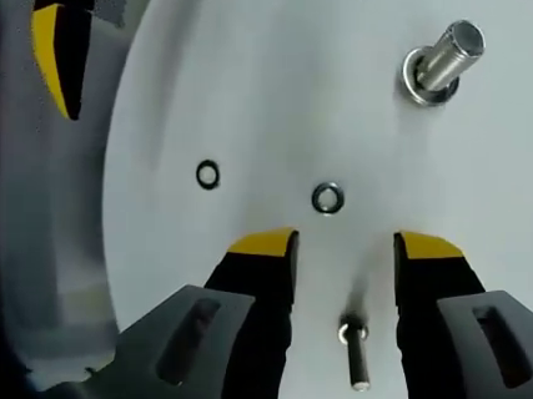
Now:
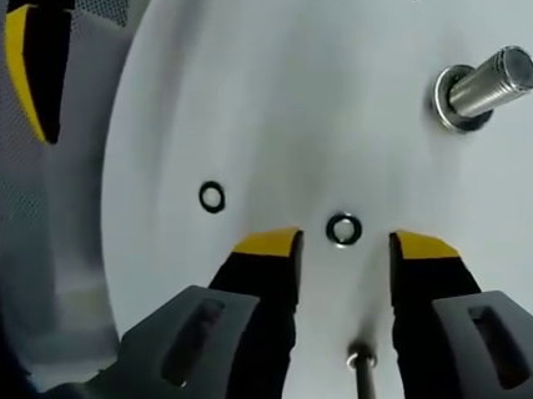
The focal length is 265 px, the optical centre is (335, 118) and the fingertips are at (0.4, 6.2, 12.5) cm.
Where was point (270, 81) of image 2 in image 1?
[256, 71]
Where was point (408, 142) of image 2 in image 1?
[382, 117]
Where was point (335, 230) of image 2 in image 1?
[320, 200]
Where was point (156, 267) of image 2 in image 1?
[157, 248]
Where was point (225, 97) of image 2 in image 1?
[217, 86]
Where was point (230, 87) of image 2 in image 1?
[222, 78]
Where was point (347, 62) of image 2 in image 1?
[323, 50]
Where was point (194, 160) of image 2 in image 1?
[191, 142]
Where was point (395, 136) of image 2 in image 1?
[369, 112]
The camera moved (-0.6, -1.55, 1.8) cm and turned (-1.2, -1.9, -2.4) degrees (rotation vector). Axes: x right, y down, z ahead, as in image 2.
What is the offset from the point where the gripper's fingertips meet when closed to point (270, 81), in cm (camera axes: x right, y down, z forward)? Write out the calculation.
In image 1: (256, 71)
Lens distortion: too large to triangulate
Depth by eye: about 15.1 cm
Right of the camera = (x - centre x) * depth / focal length = (270 - 335) * 15.1 / 265 = -3.7 cm
Down from the camera = (y - centre y) * depth / focal length = (81 - 118) * 15.1 / 265 = -2.1 cm
From the fingertips = (right, down, depth) - fingertips = (-3.7, -2.1, 15.1) - (0.4, 6.2, 12.5) = (-4.1, -8.3, 2.6) cm
If I closed now, would that point be between the fingertips? no
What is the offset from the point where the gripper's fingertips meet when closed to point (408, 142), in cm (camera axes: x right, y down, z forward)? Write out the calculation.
In image 1: (382, 117)
Lens distortion: small
Without the rotation = (382, 117) rotated by (1.2, 1.9, 2.4) degrees = (391, 114)
Disparity in y = 114 - 142 = -28 px
Pixels from centre = 114 - 118 = -4 px
Depth = (focal length * move down - pixels from centre * move ahead) / disparity = (265 * (-1.55) - (-4) * 1.8) / (-28) = (-410.75 - (-7.2)) / (-28) = -403.55 / (-28) = 14.4 cm
Right of the camera: about 4.1 cm
Down from the camera: about 1.4 cm
From the fingertips = (right, down, depth) - fingertips = (4.1, 1.4, 14.4) - (0.4, 6.2, 12.5) = (3.7, -4.8, 1.9) cm
If I closed now, would that point be between the fingertips? no
